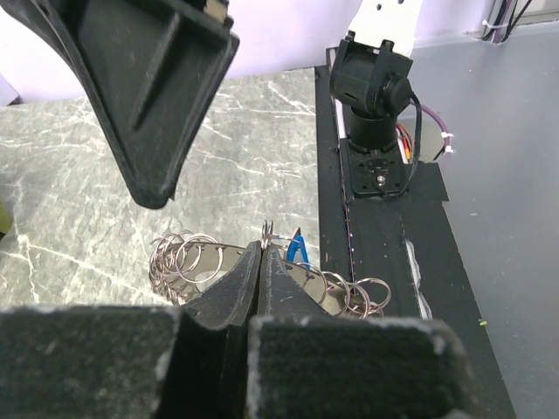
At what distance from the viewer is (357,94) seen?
0.39 m

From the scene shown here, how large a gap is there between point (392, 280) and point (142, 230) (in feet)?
1.07

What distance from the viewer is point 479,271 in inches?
13.94

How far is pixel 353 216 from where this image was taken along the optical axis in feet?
1.39

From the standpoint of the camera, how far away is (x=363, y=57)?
0.37 metres

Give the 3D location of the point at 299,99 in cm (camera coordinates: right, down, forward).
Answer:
(3.6, -19.5, 59.5)

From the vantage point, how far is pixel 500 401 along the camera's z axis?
0.28 m

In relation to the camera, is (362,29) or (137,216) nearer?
(362,29)

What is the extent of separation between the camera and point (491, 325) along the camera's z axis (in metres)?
0.32

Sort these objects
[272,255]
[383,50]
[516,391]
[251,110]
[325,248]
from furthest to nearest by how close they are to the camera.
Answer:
[251,110]
[325,248]
[383,50]
[516,391]
[272,255]

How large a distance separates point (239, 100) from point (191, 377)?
0.62 m

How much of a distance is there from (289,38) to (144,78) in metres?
0.60

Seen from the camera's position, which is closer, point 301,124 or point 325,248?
point 325,248

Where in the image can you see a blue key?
[297,246]

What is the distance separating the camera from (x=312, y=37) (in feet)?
2.17

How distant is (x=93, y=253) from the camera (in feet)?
1.49

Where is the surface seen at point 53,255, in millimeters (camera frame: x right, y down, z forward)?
(-307, 60, 463)

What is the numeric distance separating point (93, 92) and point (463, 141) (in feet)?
1.55
